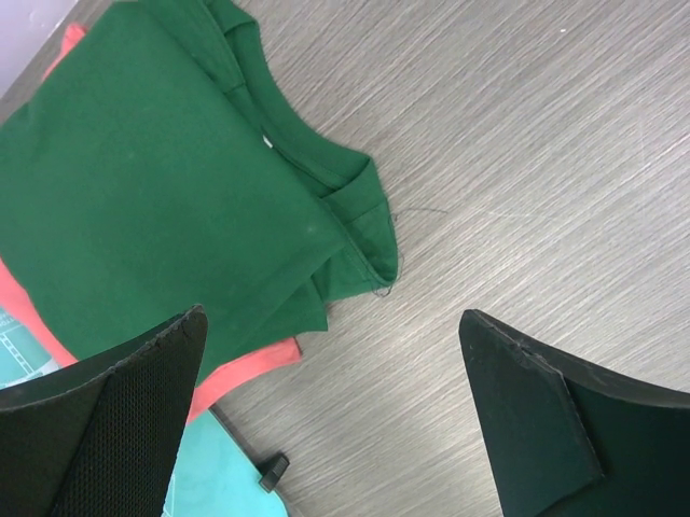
I need to know which of the teal-and-white board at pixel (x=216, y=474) and the folded dark green t-shirt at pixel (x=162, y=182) is closer to the gripper fingertips. Tell me briefly.
It's the folded dark green t-shirt.
